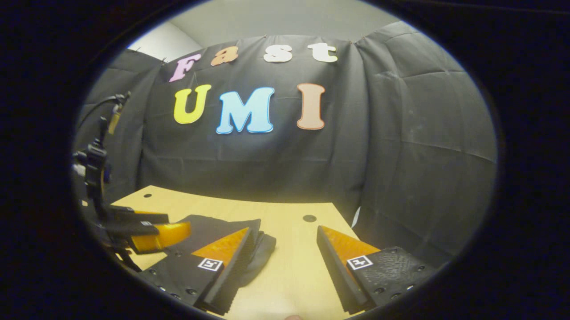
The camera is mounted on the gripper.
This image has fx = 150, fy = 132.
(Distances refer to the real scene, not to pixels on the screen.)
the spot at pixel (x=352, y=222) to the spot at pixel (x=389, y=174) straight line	18.7 inches
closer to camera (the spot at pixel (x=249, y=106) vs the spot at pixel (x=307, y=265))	the spot at pixel (x=307, y=265)
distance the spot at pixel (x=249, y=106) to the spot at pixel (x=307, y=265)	33.5 inches
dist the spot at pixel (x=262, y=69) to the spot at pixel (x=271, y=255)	41.3 inches
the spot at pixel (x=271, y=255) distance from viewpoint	12.3 inches
